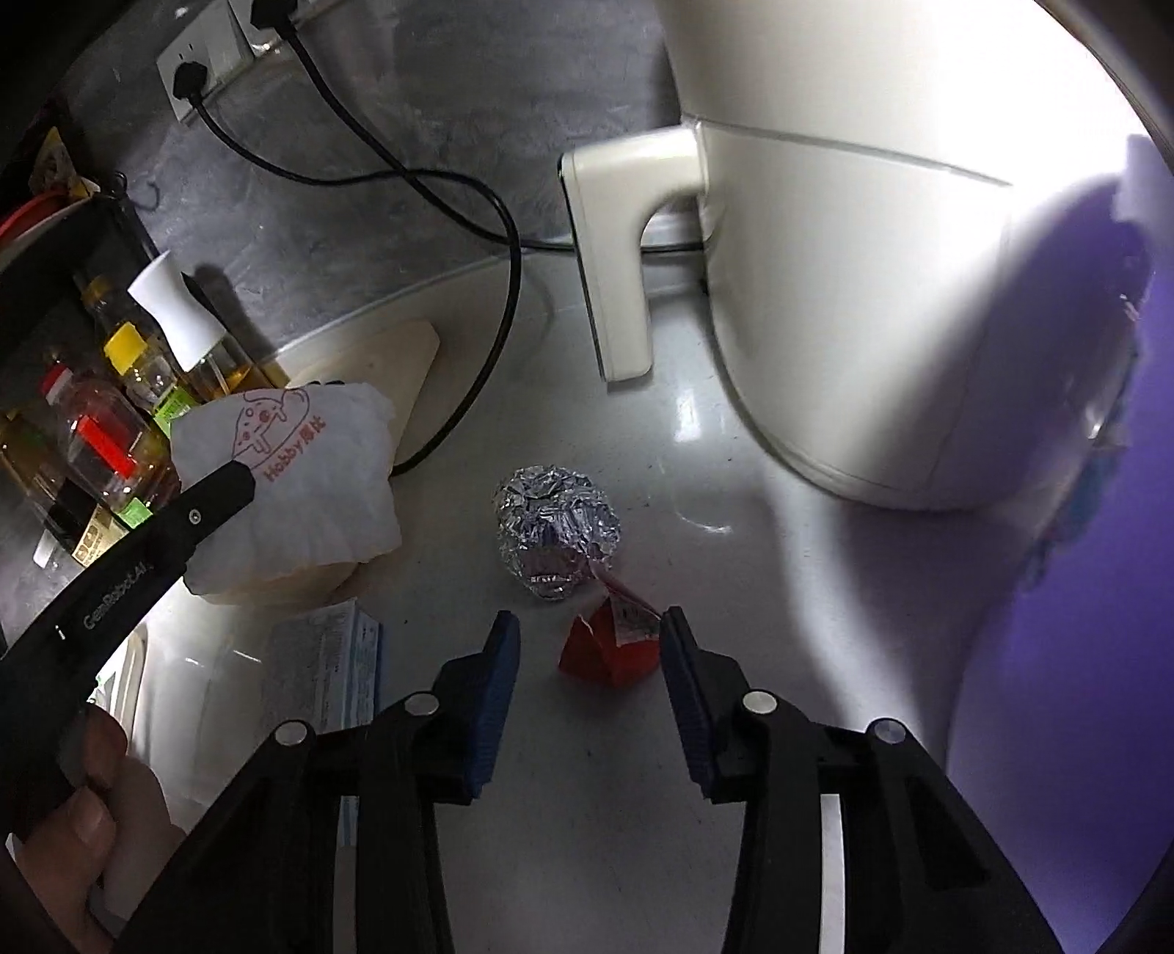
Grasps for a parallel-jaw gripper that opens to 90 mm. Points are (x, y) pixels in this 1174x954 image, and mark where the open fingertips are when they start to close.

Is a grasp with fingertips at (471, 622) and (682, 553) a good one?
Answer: No

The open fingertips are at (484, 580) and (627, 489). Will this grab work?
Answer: Yes

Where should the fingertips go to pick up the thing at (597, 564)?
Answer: [[489, 587], [637, 502]]

